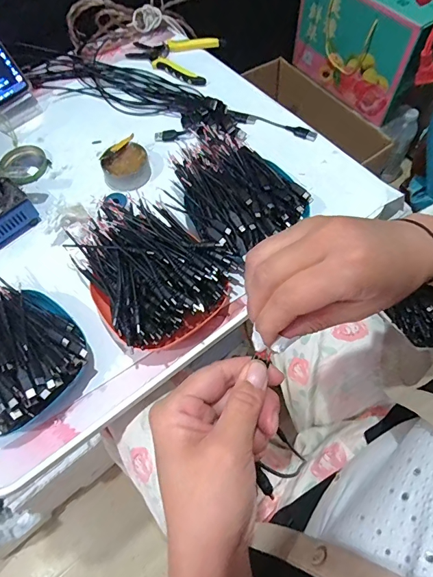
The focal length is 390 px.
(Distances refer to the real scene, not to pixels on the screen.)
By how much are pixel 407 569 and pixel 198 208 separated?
37.6 centimetres

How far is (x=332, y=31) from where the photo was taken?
2.940ft

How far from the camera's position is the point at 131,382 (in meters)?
0.41

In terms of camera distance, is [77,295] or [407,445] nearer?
[407,445]

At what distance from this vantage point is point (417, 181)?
899 mm

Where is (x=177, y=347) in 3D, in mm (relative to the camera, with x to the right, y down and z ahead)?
(-42, 64, 425)

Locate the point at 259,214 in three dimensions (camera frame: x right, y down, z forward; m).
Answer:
(0.048, -0.082, 0.436)

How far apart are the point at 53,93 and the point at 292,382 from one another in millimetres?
588

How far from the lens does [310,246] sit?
0.728 ft

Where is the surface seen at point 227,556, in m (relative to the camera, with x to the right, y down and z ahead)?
(0.005, 0.139, 0.202)

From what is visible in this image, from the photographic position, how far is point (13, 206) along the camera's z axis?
1.589ft

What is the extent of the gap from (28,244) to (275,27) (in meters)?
0.90

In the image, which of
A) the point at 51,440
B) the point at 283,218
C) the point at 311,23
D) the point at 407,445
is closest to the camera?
the point at 407,445

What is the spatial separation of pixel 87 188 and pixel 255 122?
0.870 feet

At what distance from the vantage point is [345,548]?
242 millimetres

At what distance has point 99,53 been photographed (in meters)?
0.68

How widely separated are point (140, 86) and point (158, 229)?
335mm

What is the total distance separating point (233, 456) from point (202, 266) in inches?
8.94

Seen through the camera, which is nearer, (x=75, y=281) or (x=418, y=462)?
(x=418, y=462)

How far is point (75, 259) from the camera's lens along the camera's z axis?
45.6cm

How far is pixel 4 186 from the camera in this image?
49.7 cm

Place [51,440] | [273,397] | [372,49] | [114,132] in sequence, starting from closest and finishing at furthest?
[273,397] → [51,440] → [114,132] → [372,49]

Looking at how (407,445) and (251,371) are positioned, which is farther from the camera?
(407,445)
